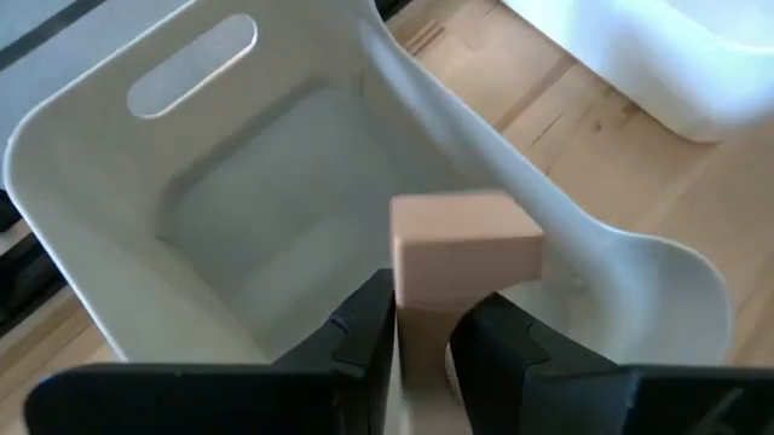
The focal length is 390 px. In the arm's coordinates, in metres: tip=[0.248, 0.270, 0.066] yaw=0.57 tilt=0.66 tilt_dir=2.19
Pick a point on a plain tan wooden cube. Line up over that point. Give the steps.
Plain tan wooden cube: pixel (463, 247)
Spot straight below the gripper: (425, 289)
Gap right in the image ≈ 0.006 m
Gap up in the image ≈ 0.003 m
Image right, in the arm's axes = (cos(yaw), sin(yaw)) = (cos(0.57), sin(0.57)) = (0.842, 0.540)
Image up, in the arm's axes = (-sin(yaw), cos(yaw)) = (-0.540, 0.842)
Move = gap right · image right + gap up · image up = 0.006 · (0.842, 0.540) + 0.003 · (-0.540, 0.842) = (0.003, 0.006) m
Target = tip + move = (0.248, 0.270) + (0.003, 0.006) = (0.251, 0.276) m
Distance to move = √(0.003² + 0.006²) = 0.007 m
Lined up already (within 0.02 m)? 0.007 < 0.02, so yes
